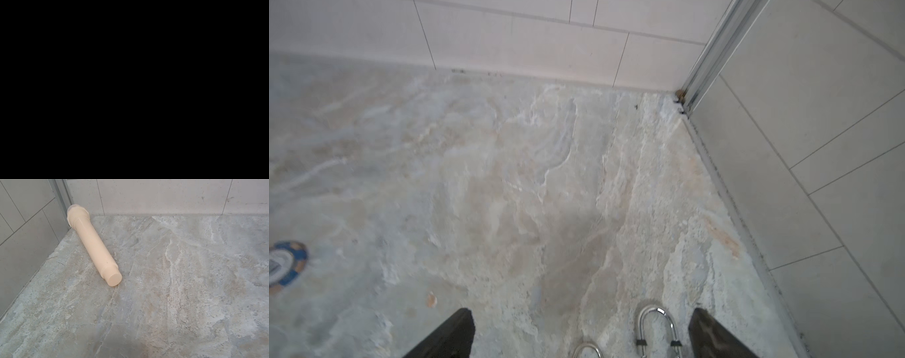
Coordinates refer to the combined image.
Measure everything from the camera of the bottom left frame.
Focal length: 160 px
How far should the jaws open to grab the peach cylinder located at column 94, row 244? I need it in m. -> Looks like 0.033 m.
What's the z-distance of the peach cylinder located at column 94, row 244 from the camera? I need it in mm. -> That's 288 mm.
